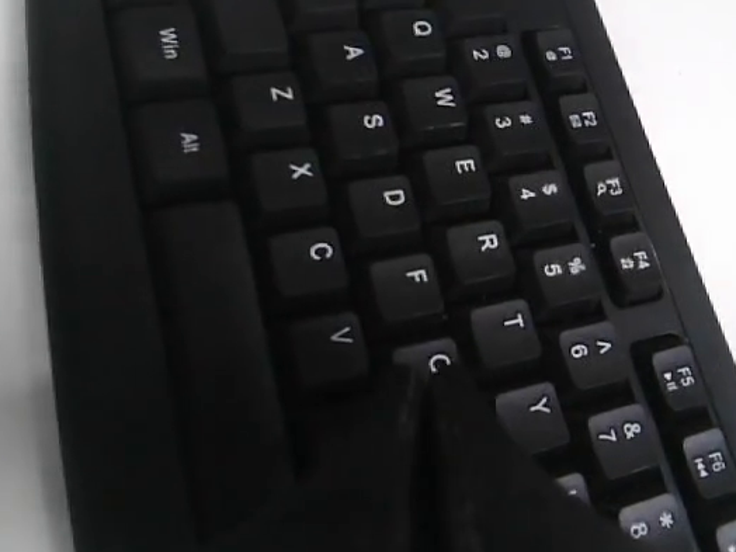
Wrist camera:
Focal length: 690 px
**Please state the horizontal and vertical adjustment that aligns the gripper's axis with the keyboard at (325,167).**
2.1 cm left, then 3.8 cm up

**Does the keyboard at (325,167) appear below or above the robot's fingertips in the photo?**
above

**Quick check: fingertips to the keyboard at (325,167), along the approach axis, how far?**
5.2 cm

